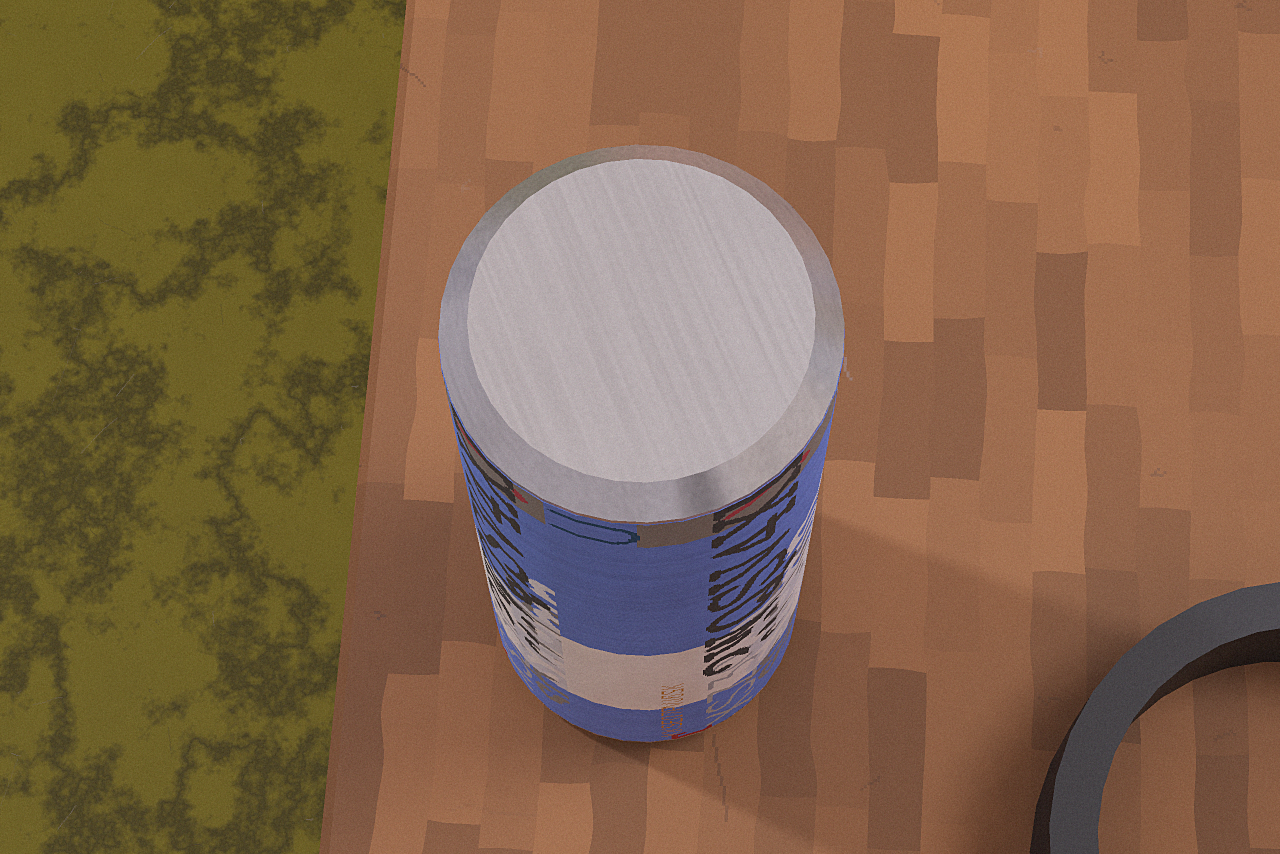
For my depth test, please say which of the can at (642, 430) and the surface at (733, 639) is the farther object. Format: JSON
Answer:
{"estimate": "surface at (733, 639)"}
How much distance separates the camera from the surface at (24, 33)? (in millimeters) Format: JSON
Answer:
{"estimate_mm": 1312}
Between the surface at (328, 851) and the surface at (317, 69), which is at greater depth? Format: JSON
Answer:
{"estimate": "surface at (317, 69)"}
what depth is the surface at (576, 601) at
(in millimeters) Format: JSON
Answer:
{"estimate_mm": 376}
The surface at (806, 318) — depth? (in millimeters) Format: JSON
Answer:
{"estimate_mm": 339}
